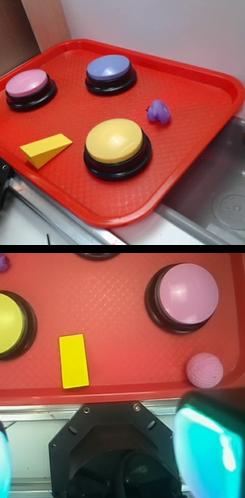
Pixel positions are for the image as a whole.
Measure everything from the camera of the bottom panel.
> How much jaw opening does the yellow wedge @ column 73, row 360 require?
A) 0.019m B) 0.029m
B
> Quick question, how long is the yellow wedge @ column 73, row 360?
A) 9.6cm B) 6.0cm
B
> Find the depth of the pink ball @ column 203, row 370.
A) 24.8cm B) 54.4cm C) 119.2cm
A
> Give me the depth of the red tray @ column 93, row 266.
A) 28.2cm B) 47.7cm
A
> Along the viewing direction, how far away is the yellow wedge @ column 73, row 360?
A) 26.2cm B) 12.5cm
A
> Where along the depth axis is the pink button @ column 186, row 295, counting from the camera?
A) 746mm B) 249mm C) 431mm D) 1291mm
B
